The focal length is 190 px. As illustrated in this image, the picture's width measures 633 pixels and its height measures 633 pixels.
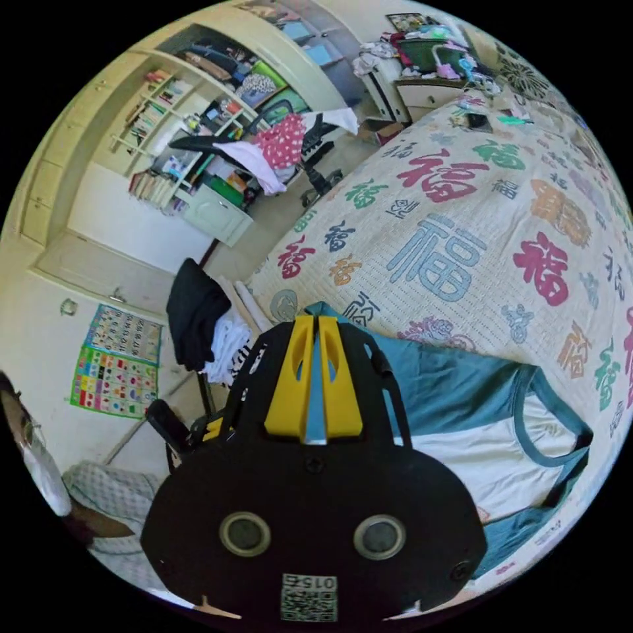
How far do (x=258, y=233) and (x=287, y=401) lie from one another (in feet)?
5.638

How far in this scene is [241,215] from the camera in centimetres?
156.2

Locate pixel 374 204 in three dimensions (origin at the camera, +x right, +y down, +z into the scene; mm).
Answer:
(132, -255, 353)

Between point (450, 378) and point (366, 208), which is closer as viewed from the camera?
point (450, 378)

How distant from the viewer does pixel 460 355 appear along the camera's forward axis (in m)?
0.190

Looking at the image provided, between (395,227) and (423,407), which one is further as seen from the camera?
(395,227)

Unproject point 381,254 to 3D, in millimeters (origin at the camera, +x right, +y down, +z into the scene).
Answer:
(121, -118, 311)

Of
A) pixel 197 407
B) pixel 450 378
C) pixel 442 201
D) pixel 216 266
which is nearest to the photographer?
pixel 450 378

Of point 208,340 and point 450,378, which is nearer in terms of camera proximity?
point 450,378

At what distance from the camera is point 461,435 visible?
0.167 m

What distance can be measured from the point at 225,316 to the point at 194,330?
2.72 inches

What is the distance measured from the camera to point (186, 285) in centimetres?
31.7

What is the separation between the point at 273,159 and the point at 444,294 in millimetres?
778

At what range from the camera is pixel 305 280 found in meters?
0.402

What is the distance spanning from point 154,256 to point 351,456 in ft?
8.864

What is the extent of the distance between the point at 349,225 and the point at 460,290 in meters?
0.264

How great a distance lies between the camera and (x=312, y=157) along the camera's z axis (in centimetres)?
137.3

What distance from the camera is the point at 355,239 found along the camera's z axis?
1.162ft

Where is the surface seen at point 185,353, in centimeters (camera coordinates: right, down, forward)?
(-23.5, 6.1, 28.7)

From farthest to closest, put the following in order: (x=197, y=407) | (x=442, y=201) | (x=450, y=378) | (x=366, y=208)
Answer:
(x=197, y=407)
(x=366, y=208)
(x=442, y=201)
(x=450, y=378)

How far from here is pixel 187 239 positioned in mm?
1827

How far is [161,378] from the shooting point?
1074 mm

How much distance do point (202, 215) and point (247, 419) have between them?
192.1 cm
